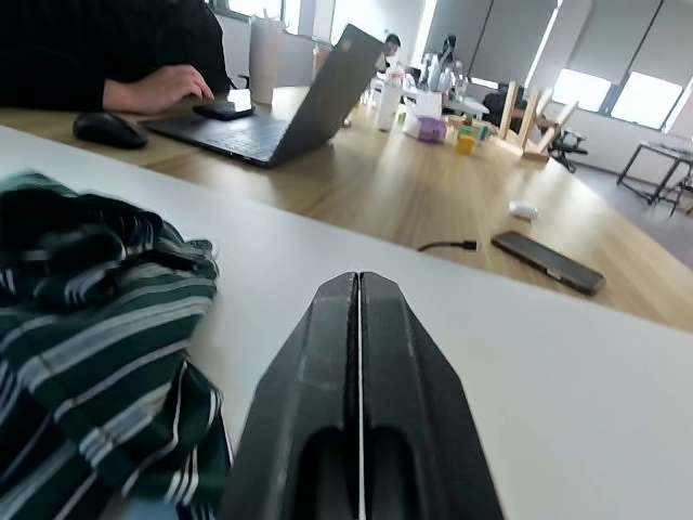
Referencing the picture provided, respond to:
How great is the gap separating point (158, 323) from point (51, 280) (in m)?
0.059

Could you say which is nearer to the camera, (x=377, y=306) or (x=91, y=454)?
(x=377, y=306)

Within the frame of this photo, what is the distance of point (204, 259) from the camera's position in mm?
265

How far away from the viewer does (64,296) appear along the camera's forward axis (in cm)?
16.6

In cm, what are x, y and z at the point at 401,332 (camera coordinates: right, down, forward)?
(1.0, 1.2, 6.7)

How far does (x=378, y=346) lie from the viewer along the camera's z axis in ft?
0.210

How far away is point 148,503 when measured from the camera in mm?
140

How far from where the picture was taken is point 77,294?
0.553 feet

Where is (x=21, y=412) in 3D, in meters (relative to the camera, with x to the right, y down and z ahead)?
(-0.139, 0.058, 0.136)

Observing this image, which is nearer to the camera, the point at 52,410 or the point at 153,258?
the point at 52,410

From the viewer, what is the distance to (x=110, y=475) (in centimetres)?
12.9

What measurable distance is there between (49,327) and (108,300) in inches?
1.17

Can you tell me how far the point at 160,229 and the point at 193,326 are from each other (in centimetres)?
9.0

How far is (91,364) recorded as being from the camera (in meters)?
0.144

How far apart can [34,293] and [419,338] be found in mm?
200

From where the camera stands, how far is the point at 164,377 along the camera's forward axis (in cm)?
15.6

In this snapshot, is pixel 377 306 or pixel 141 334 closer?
pixel 377 306
